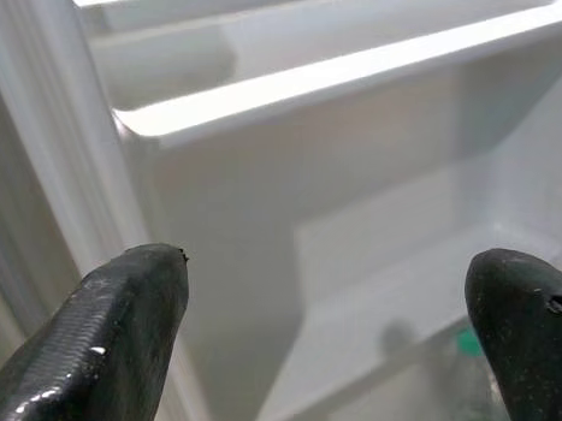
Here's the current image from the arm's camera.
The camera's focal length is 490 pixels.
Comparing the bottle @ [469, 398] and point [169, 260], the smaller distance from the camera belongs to point [169, 260].
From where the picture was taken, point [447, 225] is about 0.455 meters away.
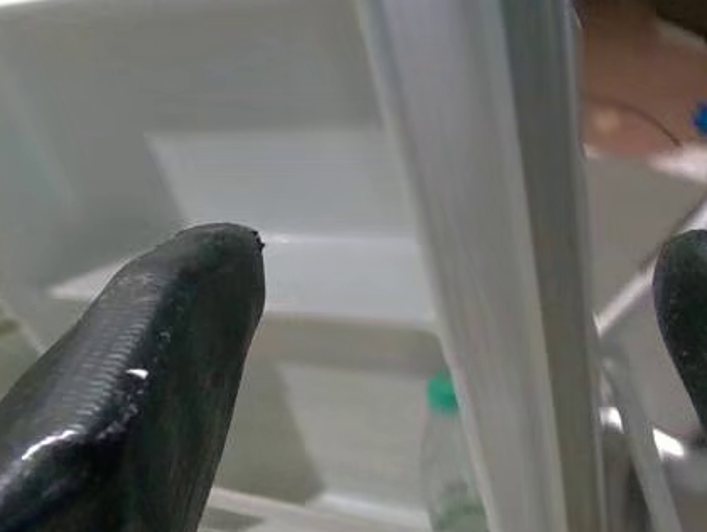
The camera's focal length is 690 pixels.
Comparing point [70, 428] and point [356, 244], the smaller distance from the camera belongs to point [70, 428].
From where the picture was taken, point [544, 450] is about 0.514 meters away.
